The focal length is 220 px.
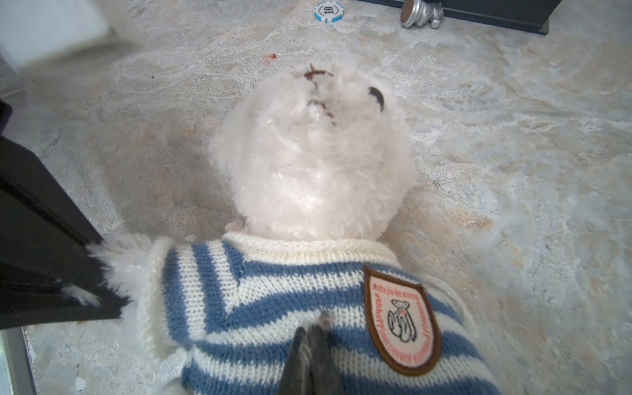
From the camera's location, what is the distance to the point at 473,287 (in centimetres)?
16.3

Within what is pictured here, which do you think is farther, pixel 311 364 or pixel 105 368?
pixel 105 368

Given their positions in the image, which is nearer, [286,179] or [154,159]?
[286,179]

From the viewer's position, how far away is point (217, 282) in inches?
3.75

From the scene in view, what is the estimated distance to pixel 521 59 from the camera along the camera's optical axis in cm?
25.0

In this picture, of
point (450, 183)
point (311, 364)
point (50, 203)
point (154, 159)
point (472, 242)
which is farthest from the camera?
point (154, 159)

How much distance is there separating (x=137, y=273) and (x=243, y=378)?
0.06 m

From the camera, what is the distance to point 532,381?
0.14 meters

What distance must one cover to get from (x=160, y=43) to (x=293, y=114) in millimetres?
310

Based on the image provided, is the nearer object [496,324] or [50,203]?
[50,203]

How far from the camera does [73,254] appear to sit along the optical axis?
0.295 feet

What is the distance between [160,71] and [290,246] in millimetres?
298

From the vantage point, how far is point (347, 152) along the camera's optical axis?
10.3cm

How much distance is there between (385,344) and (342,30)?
0.33 metres

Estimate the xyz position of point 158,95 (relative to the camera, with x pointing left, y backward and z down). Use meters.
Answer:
(0.167, -0.255, -0.125)

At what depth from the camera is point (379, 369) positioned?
0.07m

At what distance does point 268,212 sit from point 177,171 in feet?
0.49

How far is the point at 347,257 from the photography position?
9.5 centimetres

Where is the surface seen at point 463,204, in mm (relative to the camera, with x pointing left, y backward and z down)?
(-134, -187, -6)

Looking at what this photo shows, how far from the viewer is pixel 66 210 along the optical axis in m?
0.10

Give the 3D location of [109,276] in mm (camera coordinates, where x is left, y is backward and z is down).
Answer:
(86, -99, 27)

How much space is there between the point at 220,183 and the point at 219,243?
0.369 ft

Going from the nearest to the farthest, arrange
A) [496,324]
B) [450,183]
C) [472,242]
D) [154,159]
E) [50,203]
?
[50,203], [496,324], [472,242], [450,183], [154,159]
